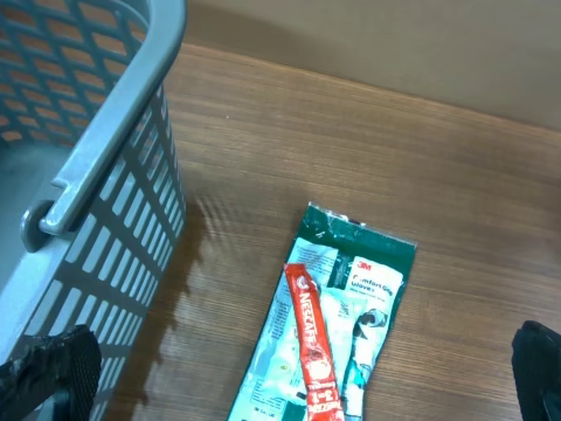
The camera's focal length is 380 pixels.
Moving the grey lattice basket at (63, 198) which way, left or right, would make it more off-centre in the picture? Left
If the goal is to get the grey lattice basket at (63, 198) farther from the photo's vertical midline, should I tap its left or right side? Right
